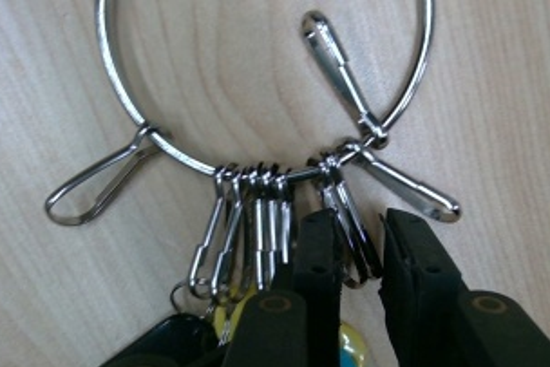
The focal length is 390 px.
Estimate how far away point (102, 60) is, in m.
0.102
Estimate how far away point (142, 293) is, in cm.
11.4
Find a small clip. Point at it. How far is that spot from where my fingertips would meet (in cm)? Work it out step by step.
Where the fingertips would meet: pixel (357, 239), depth ≈ 11.2 cm
Small clip: pixel (140, 152), depth ≈ 10.7 cm
Forward = object depth - fingertip depth = 10.7 - 11.2 = -0.5 cm
Right of the fingertips ≈ -6.0 cm
Down from the fingertips ≈ -2.4 cm
Distance = √(forward² + right² + down²) = √((-0.5)² + (-6.0)² + (-2.4)²) = 6.5 cm
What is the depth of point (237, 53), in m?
0.105
